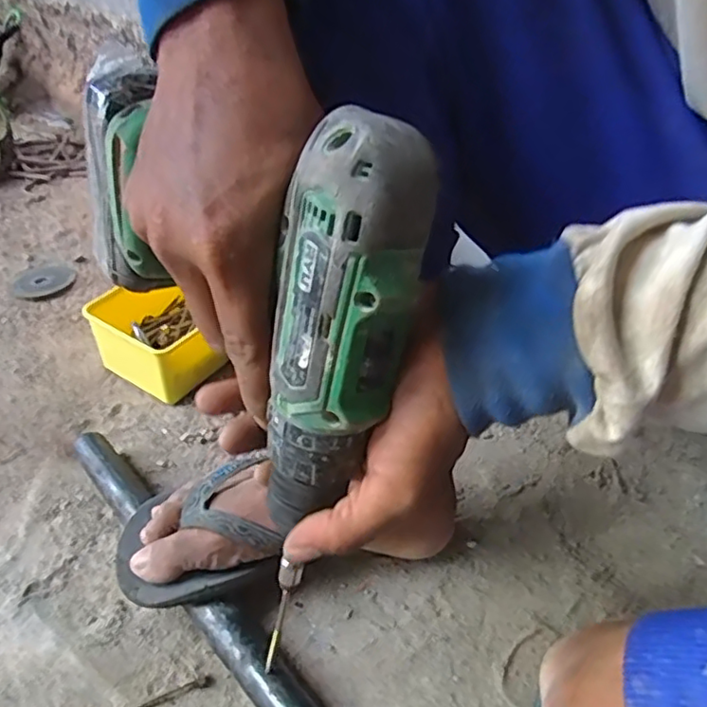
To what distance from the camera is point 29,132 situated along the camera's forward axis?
3.598 feet

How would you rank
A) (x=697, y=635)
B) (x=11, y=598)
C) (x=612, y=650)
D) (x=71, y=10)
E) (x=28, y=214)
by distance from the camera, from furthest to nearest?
1. (x=71, y=10)
2. (x=28, y=214)
3. (x=11, y=598)
4. (x=612, y=650)
5. (x=697, y=635)

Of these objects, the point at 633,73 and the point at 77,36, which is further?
the point at 77,36

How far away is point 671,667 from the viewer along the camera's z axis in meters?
0.288

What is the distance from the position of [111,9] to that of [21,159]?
0.905ft

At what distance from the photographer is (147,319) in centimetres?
64.6

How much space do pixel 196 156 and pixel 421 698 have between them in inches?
13.88

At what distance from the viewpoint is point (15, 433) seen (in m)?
0.571

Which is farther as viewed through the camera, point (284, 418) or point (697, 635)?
point (697, 635)

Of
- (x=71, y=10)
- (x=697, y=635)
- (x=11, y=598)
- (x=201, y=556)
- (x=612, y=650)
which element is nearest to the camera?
(x=697, y=635)

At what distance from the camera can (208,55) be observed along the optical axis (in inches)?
9.73

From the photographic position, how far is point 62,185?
952 millimetres

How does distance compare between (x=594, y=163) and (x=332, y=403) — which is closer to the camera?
(x=332, y=403)

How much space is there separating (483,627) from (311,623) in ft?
0.415

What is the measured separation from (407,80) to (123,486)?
0.367 m

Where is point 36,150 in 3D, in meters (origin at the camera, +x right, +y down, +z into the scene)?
(-0.520, -0.329, 1.034)

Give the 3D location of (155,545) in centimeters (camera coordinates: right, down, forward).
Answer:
(-13.8, 13.5, 41.8)

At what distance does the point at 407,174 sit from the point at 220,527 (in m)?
0.289

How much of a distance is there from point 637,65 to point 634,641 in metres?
0.297

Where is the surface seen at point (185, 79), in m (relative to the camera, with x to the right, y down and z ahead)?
(-0.066, -0.107, 0.251)

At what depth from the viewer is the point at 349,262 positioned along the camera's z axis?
8.41 inches

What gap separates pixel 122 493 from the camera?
1.588 ft

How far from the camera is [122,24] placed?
35.12 inches
